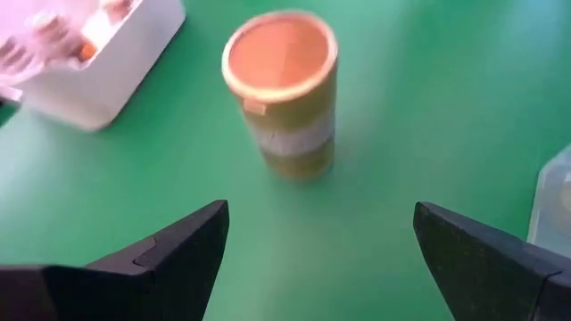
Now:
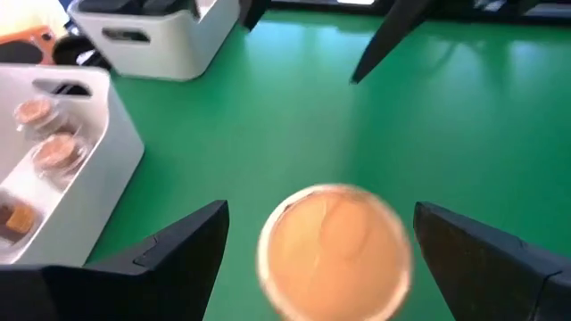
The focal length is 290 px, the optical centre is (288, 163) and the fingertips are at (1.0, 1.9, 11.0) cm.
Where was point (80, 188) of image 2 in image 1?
[128, 31]
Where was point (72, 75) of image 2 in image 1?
out of view
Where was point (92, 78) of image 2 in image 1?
out of view
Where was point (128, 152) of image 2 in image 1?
[171, 12]
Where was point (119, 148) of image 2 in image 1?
[163, 6]
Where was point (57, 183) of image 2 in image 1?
[112, 19]
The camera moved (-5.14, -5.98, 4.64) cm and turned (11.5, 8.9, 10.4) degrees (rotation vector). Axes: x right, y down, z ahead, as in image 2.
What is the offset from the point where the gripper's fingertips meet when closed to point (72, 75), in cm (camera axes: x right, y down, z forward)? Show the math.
In image 1: out of view, so can't triangulate
Depth ≈ 24.8 cm
Right of the camera ≈ -18.7 cm
Down from the camera ≈ -7.7 cm
From the fingertips = (right, down, depth) − fingertips = (-18.7, -7.7, 24.8) − (1.0, 1.9, 11.0) = (-19.7, -9.6, 13.8) cm
Between the fingers? no
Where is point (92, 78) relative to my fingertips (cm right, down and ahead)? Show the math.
In image 1: out of view, so can't triangulate
Depth ≈ 24.3 cm
Right of the camera ≈ -16.6 cm
Down from the camera ≈ -7.2 cm
From the fingertips = (right, down, depth) − fingertips = (-16.6, -7.2, 24.3) − (1.0, 1.9, 11.0) = (-17.6, -9.1, 13.3) cm
Between the fingers? no
